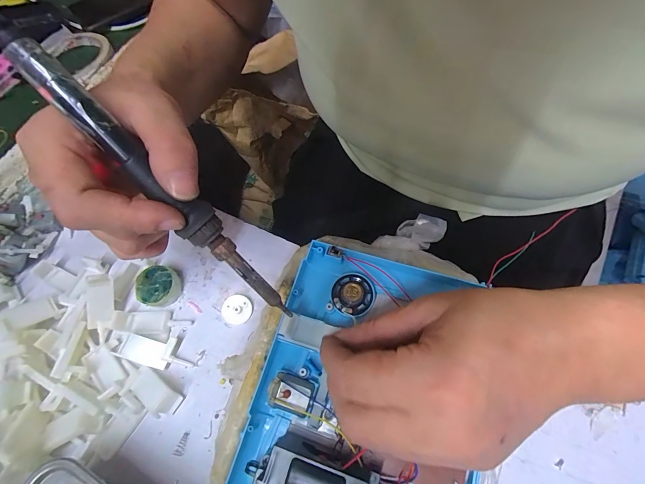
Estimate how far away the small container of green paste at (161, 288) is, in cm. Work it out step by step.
Opposite edges: (134, 286), (183, 286)
Actual span ≈ 4.0 cm
Span in the image = 183 - 134 = 49 px
Focal length ≈ 320 px
Depth = focal length * actual span / span in the image = 320 * 4.0 / 49 = 26.1 cm
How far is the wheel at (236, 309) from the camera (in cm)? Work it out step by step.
Opposite edges: (220, 310), (253, 310)
Actual span ≈ 2.6 cm
Span in the image = 253 - 220 = 33 px
Depth = focal length * actual span / span in the image = 320 * 2.6 / 33 = 25.2 cm
